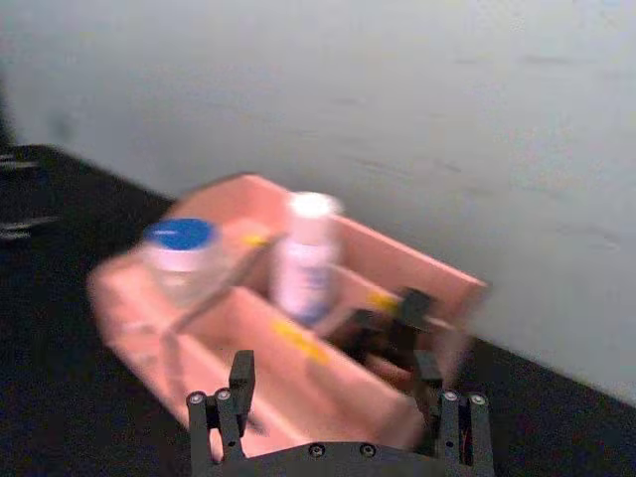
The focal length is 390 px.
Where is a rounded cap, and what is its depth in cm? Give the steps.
Position in the image: (312, 209)
Edges: (315, 193), (315, 243)
Apparent size = 243 - 193 = 50 px
Actual size ~ 3.7 cm
Depth = focal length * actual size / apparent size = 390 * 3.7 / 50 = 28.9 cm
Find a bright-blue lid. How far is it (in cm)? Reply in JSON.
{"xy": [175, 234], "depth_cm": 31.2}
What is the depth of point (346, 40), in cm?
38.7
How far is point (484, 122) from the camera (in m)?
0.350
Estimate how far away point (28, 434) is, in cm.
31.0
